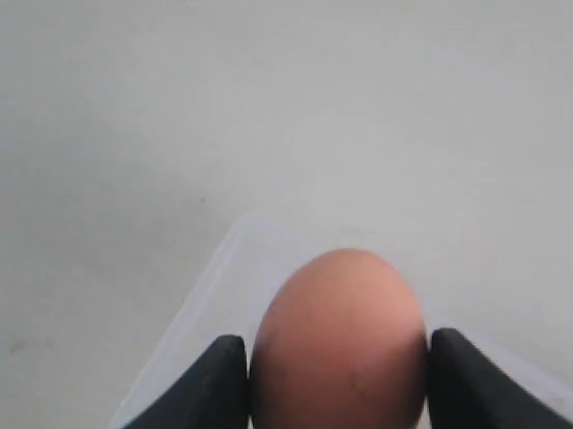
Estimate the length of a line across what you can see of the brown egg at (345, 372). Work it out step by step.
Physical span ≈ 3.8 cm
Edge pixels: (251, 369), (424, 376)
Span in the image = √((424 − 251)² + (376 − 369)²) = 173 px
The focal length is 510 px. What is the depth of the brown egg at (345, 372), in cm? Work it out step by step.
Depth = focal length × physical span ÷ span in the image = 510 × 3.8 ÷ 173 = 11.2 cm
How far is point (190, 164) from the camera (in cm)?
27.8
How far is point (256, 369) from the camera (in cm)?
11.4
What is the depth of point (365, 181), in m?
0.238
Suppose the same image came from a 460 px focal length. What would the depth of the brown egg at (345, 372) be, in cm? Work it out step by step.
Depth = focal length × physical span ÷ span in the image = 460 × 3.8 ÷ 173 = 10.1 cm
